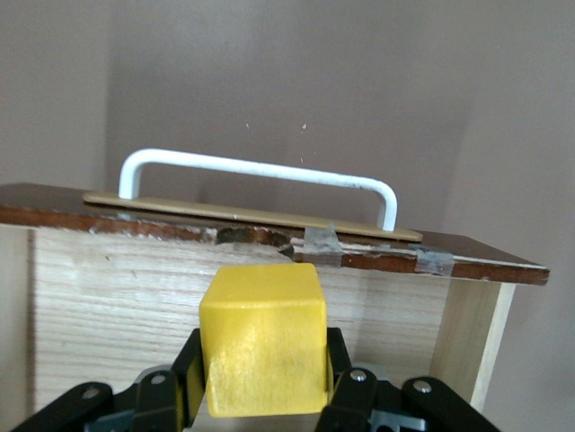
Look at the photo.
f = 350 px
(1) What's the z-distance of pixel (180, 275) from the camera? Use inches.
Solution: 9.6 inches
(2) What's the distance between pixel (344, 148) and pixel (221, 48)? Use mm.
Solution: 150 millimetres
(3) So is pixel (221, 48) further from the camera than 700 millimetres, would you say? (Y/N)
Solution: N
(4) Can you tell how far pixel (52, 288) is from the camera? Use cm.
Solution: 23.9 centimetres
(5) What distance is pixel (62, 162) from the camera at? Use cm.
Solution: 33.1 centimetres
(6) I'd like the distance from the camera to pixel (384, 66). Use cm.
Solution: 33.4 centimetres
